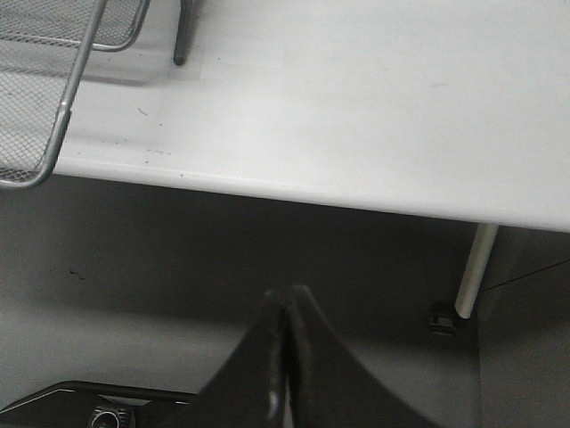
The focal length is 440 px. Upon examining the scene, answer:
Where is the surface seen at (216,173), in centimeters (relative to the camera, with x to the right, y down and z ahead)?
(-5.6, -2.6, 37.5)

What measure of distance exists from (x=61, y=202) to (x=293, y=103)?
0.944m

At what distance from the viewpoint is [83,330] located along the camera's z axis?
104.8cm

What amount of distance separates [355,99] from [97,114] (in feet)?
0.762

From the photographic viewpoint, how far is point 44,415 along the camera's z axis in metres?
0.864

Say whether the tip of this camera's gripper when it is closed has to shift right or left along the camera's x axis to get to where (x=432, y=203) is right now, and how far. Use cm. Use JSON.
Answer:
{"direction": "right", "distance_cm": 12.5}

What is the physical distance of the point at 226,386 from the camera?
0.232ft

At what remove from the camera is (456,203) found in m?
0.374

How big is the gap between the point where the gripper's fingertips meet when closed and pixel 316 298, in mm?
990

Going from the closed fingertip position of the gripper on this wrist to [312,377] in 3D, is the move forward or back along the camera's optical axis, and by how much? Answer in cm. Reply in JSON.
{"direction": "back", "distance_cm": 4.4}

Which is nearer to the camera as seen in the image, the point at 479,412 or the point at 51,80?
the point at 51,80

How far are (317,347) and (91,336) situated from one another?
1102 mm

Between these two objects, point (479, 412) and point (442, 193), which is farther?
point (479, 412)

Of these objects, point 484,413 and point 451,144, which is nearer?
point 451,144

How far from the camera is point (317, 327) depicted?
8.9 centimetres

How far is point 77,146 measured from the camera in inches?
14.91

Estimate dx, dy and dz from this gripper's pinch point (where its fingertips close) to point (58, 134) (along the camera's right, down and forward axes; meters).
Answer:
(-0.132, -0.072, 0.139)

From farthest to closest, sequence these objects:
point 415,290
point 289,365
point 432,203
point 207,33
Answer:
point 415,290 → point 207,33 → point 432,203 → point 289,365

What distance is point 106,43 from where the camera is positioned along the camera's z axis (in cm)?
36.4

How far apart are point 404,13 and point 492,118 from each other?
0.451 ft

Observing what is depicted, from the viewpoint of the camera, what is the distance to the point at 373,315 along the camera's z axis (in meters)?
1.069

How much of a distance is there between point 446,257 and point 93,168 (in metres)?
0.950

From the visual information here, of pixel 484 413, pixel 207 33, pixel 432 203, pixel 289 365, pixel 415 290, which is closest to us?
pixel 289 365

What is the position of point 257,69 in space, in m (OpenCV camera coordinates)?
(-0.023, -0.127, 0.414)

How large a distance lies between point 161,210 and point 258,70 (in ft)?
2.586

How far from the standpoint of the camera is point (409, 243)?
3.689ft

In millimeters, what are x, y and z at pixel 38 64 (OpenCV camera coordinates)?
(-223, -127, 406)
